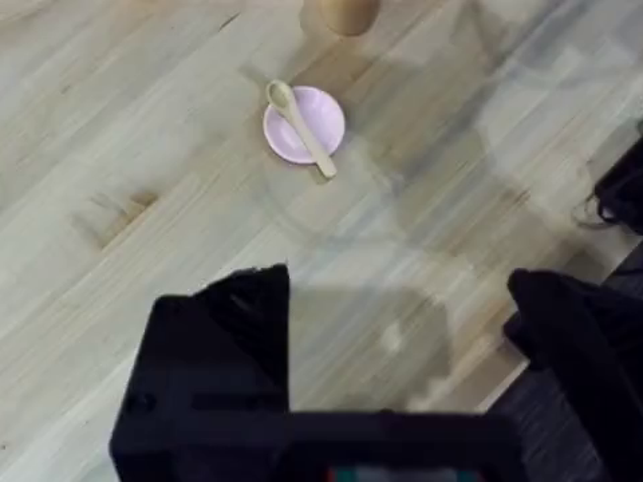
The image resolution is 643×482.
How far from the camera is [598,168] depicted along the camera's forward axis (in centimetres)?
51.2

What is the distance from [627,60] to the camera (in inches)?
21.05

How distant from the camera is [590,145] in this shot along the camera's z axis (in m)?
0.515

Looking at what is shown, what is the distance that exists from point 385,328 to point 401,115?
0.213 m

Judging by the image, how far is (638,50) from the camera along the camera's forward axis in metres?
0.538

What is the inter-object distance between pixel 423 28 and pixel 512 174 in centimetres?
17.6

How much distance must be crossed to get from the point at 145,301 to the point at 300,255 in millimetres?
151

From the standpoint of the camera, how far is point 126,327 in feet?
1.432

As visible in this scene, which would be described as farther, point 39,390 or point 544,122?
point 544,122

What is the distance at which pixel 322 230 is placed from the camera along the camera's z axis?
471mm

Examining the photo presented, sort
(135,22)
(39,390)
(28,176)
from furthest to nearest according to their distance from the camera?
(135,22) → (28,176) → (39,390)

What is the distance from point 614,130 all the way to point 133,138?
0.485m

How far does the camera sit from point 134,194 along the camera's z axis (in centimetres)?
45.7

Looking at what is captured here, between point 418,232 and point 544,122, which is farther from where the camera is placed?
point 544,122

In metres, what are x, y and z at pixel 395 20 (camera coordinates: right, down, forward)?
(0.076, -0.229, 0.515)

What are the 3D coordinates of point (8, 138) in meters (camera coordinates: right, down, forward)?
(-0.301, -0.099, 0.452)

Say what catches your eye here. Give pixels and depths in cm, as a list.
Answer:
- spoon [303, 131]: 47.5 cm

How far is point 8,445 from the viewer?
1.344ft
